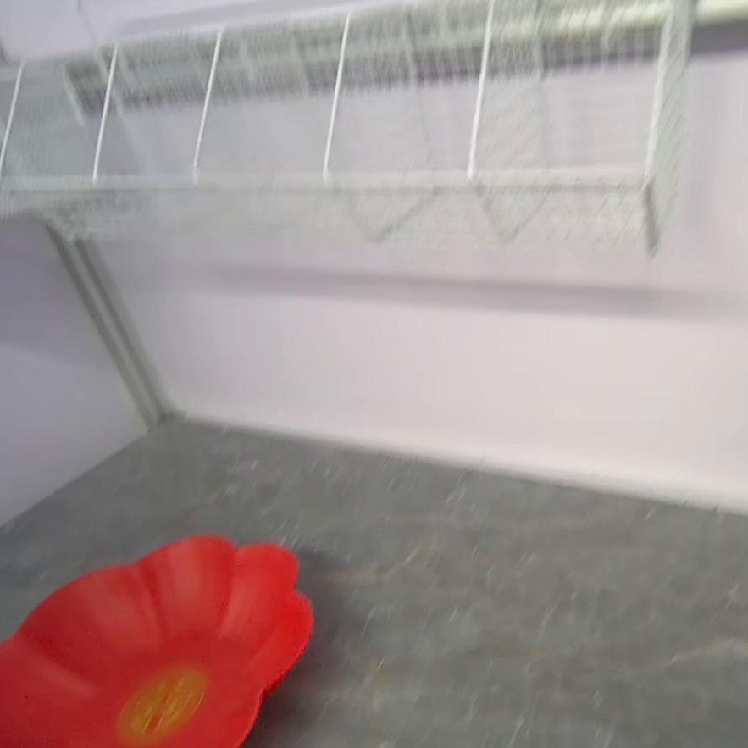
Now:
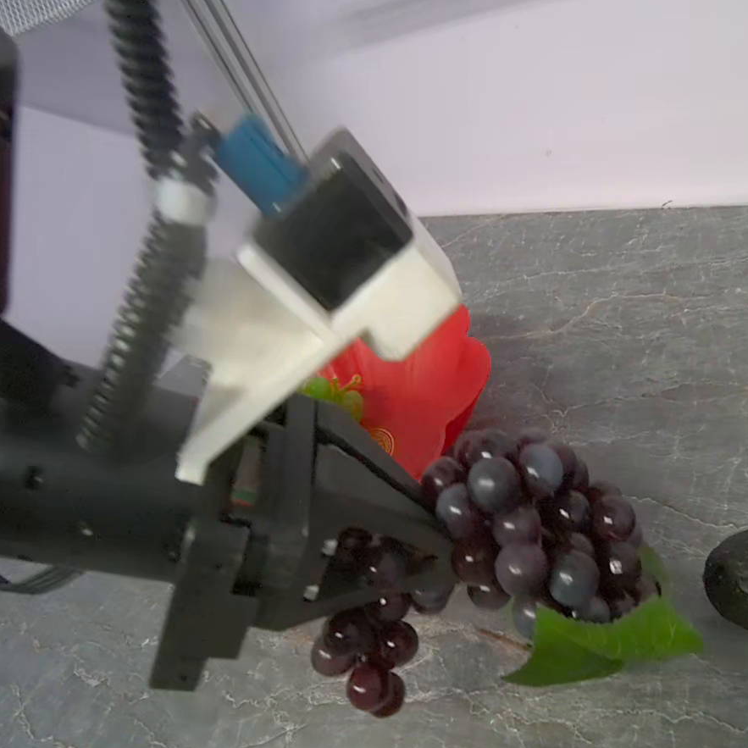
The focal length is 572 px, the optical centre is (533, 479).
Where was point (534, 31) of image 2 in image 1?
[380, 322]
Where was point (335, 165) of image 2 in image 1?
moved
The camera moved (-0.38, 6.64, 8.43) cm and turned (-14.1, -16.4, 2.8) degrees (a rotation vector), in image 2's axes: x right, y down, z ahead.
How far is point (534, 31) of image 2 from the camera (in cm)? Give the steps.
In image 1: (380, 322)
Lens distortion: small, but non-square pixels can throw off triangulation
Estimated depth ≈ 52.0 cm
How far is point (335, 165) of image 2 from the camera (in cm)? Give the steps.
In image 1: it moved, so can't triangulate
Estimated depth ≈ 13.2 cm
